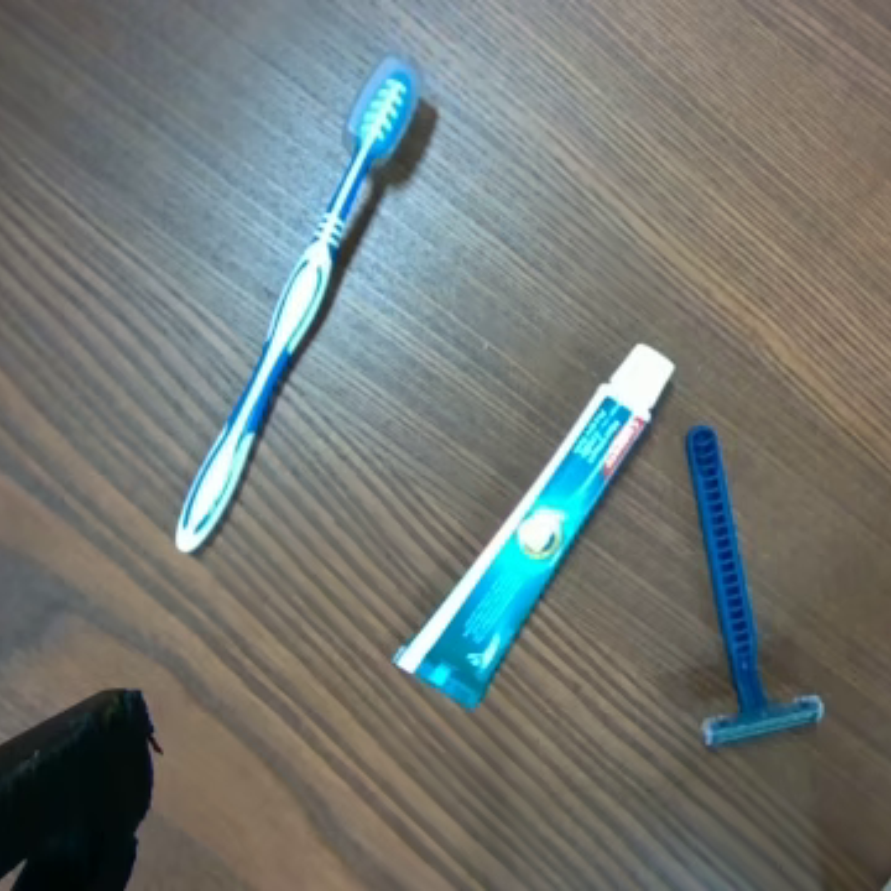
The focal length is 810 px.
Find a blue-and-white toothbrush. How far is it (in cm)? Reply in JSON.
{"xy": [382, 110], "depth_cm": 27.5}
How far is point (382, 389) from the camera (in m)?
0.293
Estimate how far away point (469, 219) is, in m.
0.295
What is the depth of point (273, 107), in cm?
29.1
